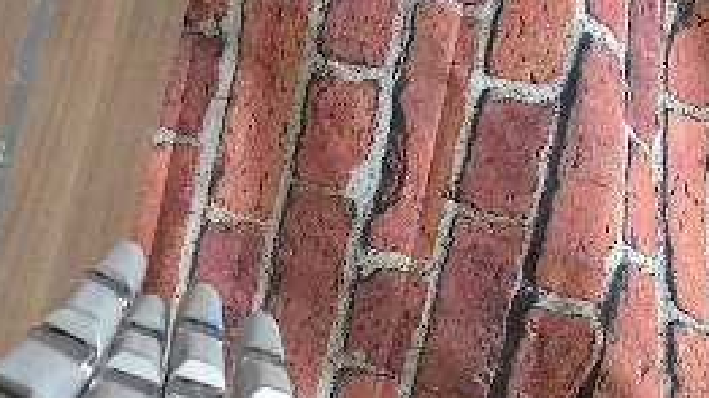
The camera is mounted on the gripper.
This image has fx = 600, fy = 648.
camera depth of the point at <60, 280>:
12.4 inches
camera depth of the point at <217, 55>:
21.4 inches
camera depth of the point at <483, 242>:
20.2 inches
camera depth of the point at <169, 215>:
20.1 inches
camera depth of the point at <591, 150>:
20.8 inches
